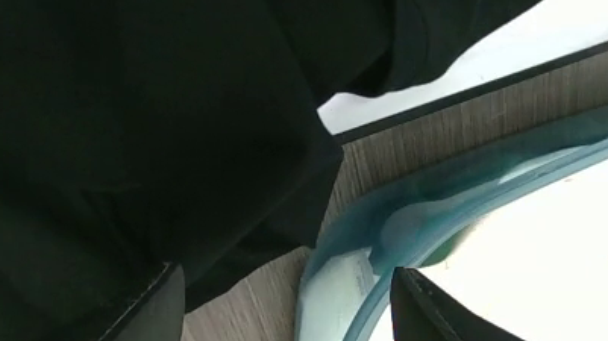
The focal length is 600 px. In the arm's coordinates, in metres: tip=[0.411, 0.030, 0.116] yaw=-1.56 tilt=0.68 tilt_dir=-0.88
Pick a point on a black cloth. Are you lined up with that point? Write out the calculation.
Black cloth: pixel (79, 46)
Where the gripper would land if lowered straight down: (189, 189)
Offset right in the picture ≈ -0.025 m
Offset up in the picture ≈ 0.046 m
Picture right, in the arm's axes = (cos(yaw), sin(yaw)) = (cos(-1.56), sin(-1.56)) = (0.011, -1.000)
Picture up, in the arm's axes = (-sin(yaw), cos(yaw)) = (1.000, 0.011)
Move = offset right * picture right + offset up * picture up = -0.025 * (0.011, -1.000) + 0.046 * (1.000, 0.011) = (0.046, 0.026) m
Target = tip + move = (0.411, 0.030) + (0.046, 0.026) = (0.457, 0.056) m
Length of the move = sqrt(0.046^2 + 0.026^2) = 0.053 m
Lined up (within 0.02 m)? 0.053 >= 0.02, so no
